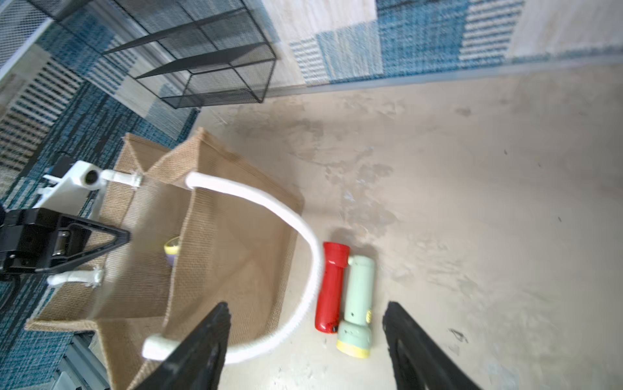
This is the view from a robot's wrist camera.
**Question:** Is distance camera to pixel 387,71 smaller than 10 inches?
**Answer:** no

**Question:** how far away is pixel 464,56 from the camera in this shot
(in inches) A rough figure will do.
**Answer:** 16

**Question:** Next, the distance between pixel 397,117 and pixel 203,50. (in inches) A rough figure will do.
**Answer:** 21

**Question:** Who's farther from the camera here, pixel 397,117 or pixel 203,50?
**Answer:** pixel 203,50

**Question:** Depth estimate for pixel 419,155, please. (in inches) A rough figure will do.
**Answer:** 15

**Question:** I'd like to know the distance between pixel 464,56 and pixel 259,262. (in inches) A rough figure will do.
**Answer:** 20

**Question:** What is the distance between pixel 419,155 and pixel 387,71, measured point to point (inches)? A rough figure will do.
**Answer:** 8

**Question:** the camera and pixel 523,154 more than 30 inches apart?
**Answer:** no

